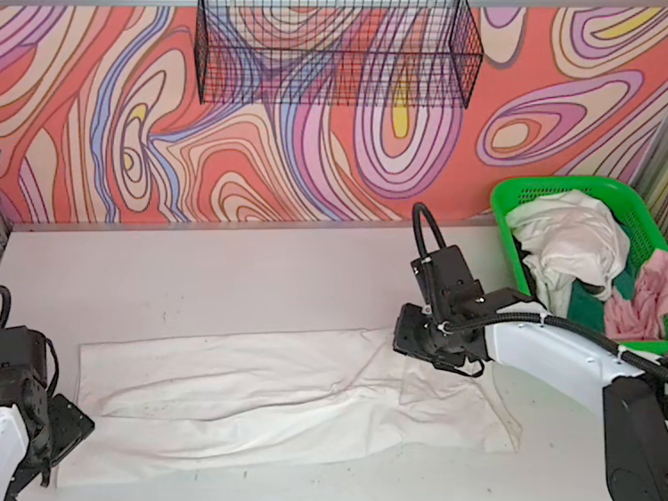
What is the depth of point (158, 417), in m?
0.98
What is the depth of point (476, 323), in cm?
70.4
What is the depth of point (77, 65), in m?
1.03
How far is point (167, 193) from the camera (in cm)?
122.3
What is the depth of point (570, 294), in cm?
102.4
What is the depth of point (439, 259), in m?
0.78
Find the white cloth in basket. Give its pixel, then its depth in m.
(562, 238), 1.064 m
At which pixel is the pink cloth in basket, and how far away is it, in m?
(663, 284), 1.038 m
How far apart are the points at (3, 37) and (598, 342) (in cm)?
92.3
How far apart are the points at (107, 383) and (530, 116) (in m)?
0.83
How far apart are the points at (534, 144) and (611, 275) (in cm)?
27.6
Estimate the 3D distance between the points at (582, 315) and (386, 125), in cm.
45.1
